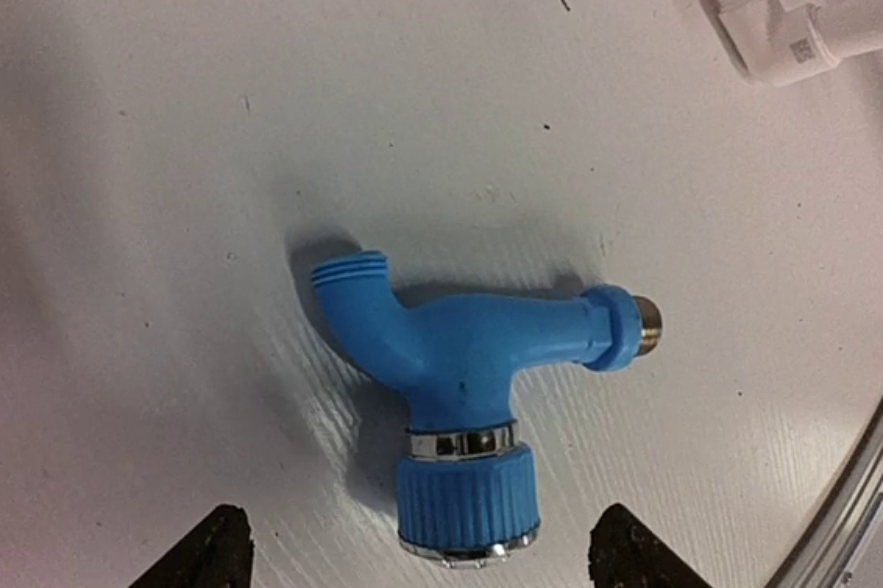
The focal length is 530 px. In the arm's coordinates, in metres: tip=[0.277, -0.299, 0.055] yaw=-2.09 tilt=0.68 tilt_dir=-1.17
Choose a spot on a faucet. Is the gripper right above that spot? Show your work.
Faucet: at (448, 353)
Spot straight below the gripper: (345, 460)
Offset right in the image ~ 0.019 m
Offset up in the image ~ 0.033 m
Image right, in the arm's axes = (cos(yaw), sin(yaw)) = (cos(-2.09), sin(-2.09)) = (-0.496, -0.868)
Image up, in the arm's axes = (-sin(yaw), cos(yaw)) = (0.868, -0.496)
Move = offset right * image right + offset up * image up = 0.019 * (-0.496, -0.868) + 0.033 * (0.868, -0.496) = (0.019, -0.033) m
New position = tip + move = (0.277, -0.299) + (0.019, -0.033) = (0.296, -0.332) m
Distance to move = sqrt(0.019**2 + (-0.033)**2) = 0.038 m
Lined up (within 0.02 m)? 0.038 >= 0.02, so no
